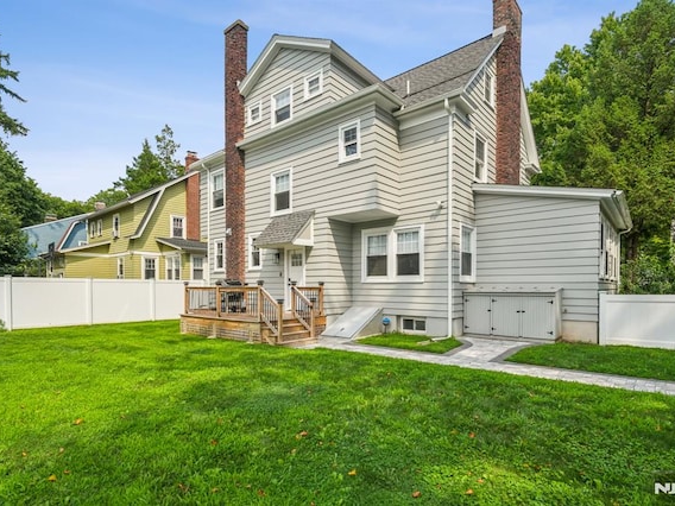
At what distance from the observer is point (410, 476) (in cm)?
292

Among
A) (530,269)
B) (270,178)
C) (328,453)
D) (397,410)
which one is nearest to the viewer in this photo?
(328,453)

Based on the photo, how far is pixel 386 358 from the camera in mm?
7295

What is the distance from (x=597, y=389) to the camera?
16.5 feet

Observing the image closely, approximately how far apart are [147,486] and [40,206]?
41.1 m

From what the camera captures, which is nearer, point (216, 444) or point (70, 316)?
point (216, 444)

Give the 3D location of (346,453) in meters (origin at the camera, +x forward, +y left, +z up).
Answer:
(3.31, -0.08, -1.86)

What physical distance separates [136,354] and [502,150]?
12315 millimetres

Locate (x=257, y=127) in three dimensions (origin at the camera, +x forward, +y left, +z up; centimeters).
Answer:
(1314, 294, 461)

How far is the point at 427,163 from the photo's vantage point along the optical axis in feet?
32.9

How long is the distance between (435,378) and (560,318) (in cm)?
539

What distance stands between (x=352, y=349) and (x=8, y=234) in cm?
1816

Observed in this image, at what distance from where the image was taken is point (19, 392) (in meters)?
5.14

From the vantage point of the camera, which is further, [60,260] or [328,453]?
[60,260]

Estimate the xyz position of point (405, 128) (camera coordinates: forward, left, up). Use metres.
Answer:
(10.48, -2.03, 3.68)

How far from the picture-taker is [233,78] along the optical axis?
13477 mm

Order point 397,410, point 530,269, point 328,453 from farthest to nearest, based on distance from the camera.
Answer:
point 530,269 → point 397,410 → point 328,453

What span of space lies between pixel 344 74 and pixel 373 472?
36.9 feet

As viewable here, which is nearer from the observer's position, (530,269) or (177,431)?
(177,431)

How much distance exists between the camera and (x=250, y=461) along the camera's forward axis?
318cm

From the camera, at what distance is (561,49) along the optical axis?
963 inches

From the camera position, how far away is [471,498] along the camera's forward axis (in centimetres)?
262

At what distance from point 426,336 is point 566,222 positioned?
4707mm
